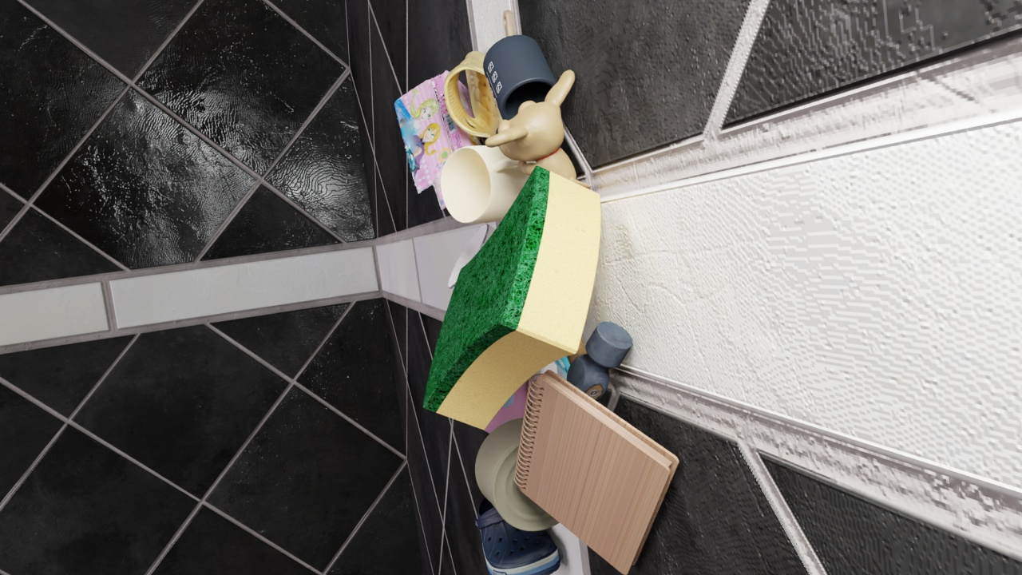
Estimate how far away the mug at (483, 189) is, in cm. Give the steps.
Edge pixels: (439, 178), (527, 178)
Physical size ≈ 11.3 cm
Apparent size = 527 - 439 = 88 px
Focal length ≈ 730 px
Depth = focal length * physical size / apparent size = 730 * 11.3 / 88 = 93.7 cm
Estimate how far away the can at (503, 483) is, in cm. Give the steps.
Edge pixels: (502, 424), (537, 531)
Physical size ≈ 14.6 cm
Apparent size = sqrt((537 - 502)^2 + (531 - 424)^2) = 113 px
Depth = focal length * physical size / apparent size = 730 * 14.6 / 113 = 94.3 cm
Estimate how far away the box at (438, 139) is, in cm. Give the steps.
Edge pixels: (415, 86), (445, 208)
Physical size ≈ 19.1 cm
Apparent size = sqrt((445 - 415)^2 + (208 - 86)^2) = 126 px
Depth = focal length * physical size / apparent size = 730 * 19.1 / 126 = 110.7 cm
